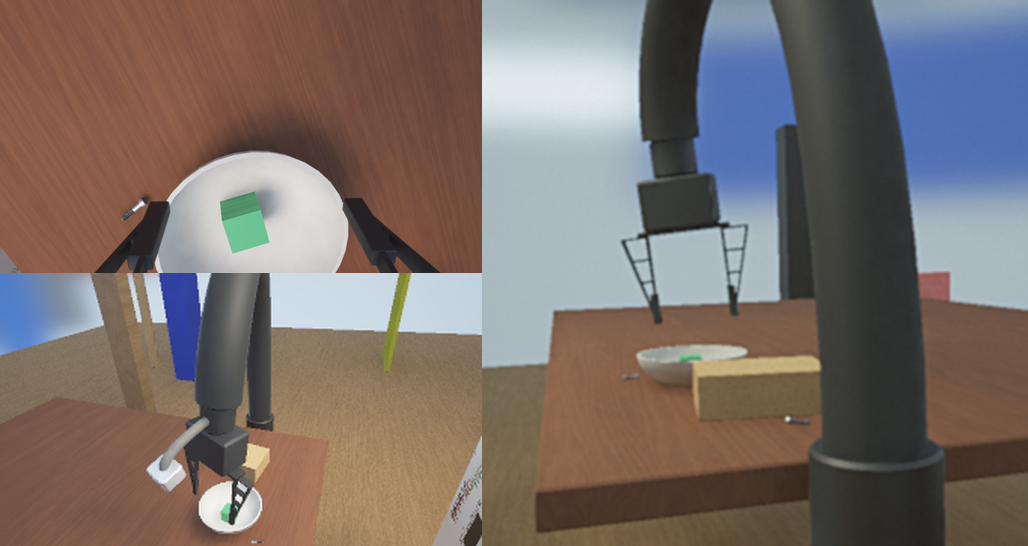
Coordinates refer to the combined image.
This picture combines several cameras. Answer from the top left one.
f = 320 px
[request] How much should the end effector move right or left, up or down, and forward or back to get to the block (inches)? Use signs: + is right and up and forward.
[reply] [-0.2, -1.5, +1.4]
